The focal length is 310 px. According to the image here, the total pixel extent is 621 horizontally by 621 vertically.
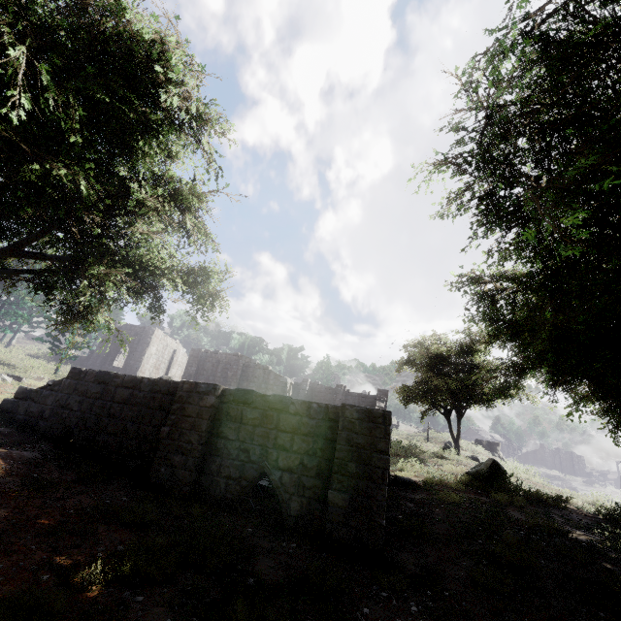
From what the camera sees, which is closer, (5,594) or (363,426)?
(5,594)

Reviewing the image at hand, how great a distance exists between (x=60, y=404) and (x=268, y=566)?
9039 millimetres

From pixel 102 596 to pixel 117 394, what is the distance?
6999 millimetres

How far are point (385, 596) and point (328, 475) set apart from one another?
2731mm

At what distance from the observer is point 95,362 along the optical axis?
33.3 metres

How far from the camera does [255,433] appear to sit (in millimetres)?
8703

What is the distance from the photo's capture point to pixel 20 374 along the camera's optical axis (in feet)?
60.6

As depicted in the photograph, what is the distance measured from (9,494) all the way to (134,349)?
30.6 m

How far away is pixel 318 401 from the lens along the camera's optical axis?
3775cm

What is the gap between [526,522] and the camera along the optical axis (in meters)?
8.01

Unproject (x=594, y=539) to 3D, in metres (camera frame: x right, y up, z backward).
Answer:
(7.27, -5.85, -7.95)

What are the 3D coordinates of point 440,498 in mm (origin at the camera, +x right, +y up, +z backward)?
(4380, -6349, -10500)

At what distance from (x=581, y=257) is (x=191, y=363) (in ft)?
109

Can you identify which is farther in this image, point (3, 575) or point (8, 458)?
point (8, 458)

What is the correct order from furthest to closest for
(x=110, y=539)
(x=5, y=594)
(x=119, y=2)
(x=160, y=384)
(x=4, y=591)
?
(x=160, y=384) → (x=110, y=539) → (x=119, y=2) → (x=4, y=591) → (x=5, y=594)

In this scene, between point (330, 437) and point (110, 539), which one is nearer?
point (110, 539)

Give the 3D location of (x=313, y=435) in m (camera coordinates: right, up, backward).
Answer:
(0.09, -3.35, -8.35)

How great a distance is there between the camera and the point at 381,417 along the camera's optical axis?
7848 mm

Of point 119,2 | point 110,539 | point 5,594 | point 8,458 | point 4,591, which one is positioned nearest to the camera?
point 5,594

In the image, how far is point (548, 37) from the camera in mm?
3092

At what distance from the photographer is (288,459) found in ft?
27.0

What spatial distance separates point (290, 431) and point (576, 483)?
78.6 metres

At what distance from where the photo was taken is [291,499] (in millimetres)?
7836
